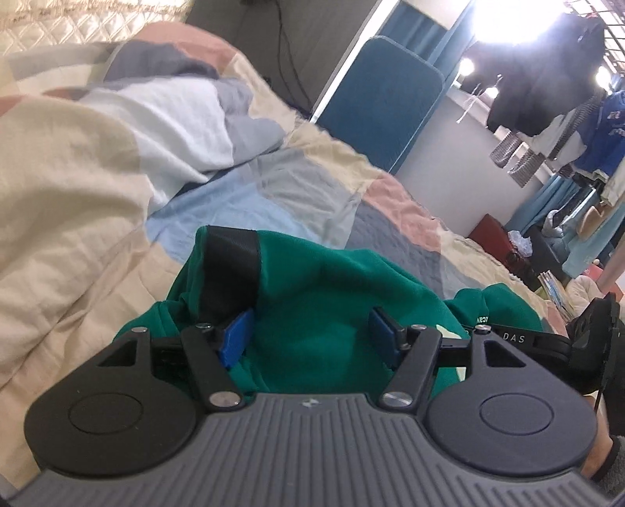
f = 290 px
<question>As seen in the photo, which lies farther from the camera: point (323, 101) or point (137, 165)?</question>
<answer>point (323, 101)</answer>
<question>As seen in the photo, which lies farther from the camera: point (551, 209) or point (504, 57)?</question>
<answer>point (551, 209)</answer>
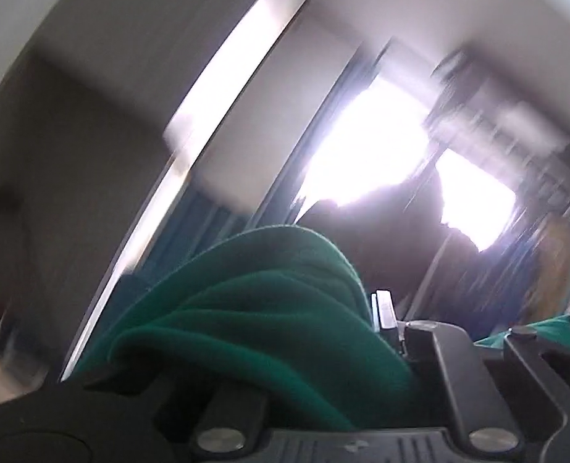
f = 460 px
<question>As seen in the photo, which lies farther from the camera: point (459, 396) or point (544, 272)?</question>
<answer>point (544, 272)</answer>
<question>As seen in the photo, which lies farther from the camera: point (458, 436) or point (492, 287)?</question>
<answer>point (492, 287)</answer>
